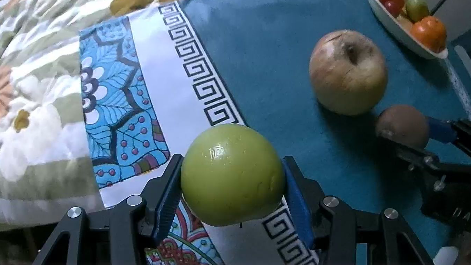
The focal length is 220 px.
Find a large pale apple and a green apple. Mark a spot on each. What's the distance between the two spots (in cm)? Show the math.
Large pale apple: pixel (348, 71), depth ≈ 14.0 cm
Green apple: pixel (232, 174), depth ≈ 8.6 cm
Difference across the image ≈ 10.0 cm
Depth difference = 14.0 - 8.6 = 5.4 cm
Distance = √(difference across the image² + depth difference²) = √(10.0² + 5.4²) = 11.4 cm
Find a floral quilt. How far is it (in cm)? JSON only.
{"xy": [61, 31], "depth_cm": 44.8}
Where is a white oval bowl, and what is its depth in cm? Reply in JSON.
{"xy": [392, 23], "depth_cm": 23.1}
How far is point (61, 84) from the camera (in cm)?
16.9
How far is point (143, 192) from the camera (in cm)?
7.8
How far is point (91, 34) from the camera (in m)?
0.199
